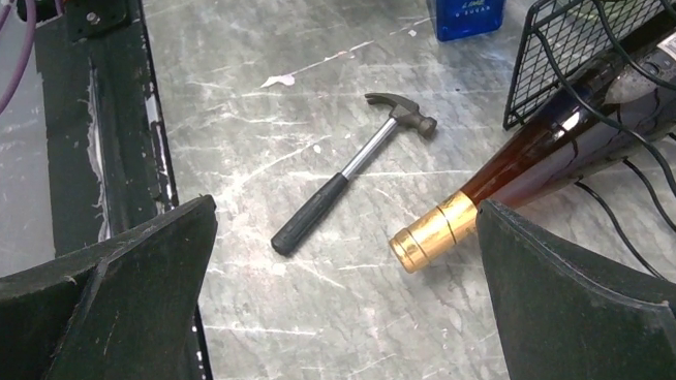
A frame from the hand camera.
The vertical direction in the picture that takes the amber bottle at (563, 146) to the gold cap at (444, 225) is down.
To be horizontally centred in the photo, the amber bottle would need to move left.
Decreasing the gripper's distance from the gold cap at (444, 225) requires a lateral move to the right.
